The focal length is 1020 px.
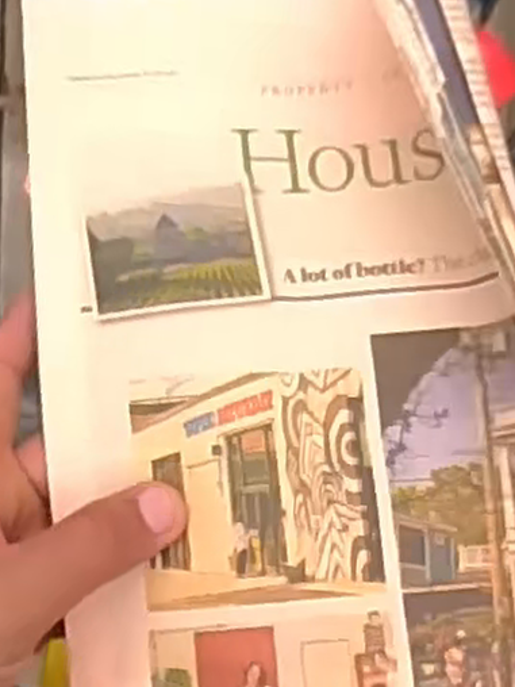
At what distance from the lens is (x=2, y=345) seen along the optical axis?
0.324 meters

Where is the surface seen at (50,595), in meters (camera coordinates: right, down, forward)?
(-0.056, 0.069, 0.275)

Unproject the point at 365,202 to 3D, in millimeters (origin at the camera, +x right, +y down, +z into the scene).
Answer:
(37, -48, 354)

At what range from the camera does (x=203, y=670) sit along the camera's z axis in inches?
12.00

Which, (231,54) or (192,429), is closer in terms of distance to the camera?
(192,429)

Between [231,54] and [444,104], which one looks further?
[231,54]

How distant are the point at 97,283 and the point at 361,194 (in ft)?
0.312

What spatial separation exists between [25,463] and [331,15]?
193 mm

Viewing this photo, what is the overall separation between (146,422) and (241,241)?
0.069m

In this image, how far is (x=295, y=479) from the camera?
0.316 metres

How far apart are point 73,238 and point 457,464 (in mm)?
144

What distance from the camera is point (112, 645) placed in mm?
311

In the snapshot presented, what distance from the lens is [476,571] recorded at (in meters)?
0.316

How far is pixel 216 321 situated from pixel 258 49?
0.105m

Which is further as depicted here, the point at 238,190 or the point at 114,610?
the point at 238,190

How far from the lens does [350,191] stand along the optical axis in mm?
355

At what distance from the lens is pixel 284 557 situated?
0.308 m

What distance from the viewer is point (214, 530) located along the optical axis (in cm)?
31.1

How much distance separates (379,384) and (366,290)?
0.107 feet

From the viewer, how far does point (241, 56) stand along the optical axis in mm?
369

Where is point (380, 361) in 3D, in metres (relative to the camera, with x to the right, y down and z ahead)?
(0.040, 0.006, 0.333)
